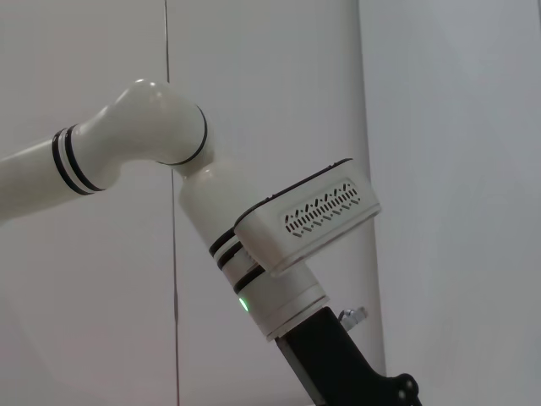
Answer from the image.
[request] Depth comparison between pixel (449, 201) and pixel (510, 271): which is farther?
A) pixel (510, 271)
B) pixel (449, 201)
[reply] B)
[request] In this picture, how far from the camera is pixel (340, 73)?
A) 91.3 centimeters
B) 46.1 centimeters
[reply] A)
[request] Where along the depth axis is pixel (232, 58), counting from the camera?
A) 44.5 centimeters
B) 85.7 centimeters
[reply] B)
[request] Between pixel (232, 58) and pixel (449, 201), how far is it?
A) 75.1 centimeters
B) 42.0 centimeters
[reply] B)
